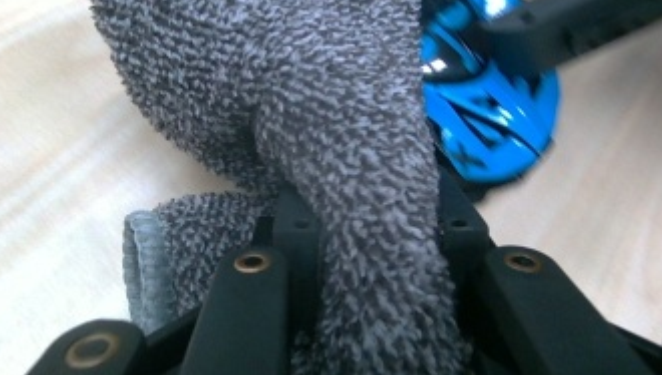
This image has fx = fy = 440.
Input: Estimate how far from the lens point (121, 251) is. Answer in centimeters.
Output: About 11.3 cm.
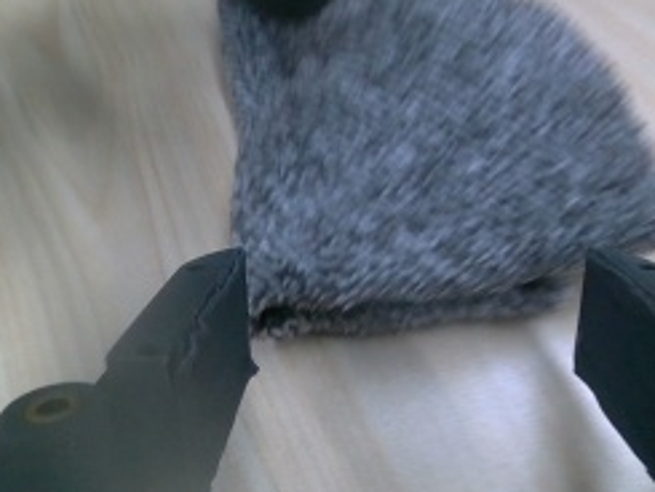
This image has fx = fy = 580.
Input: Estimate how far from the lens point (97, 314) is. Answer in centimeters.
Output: About 14.3 cm.
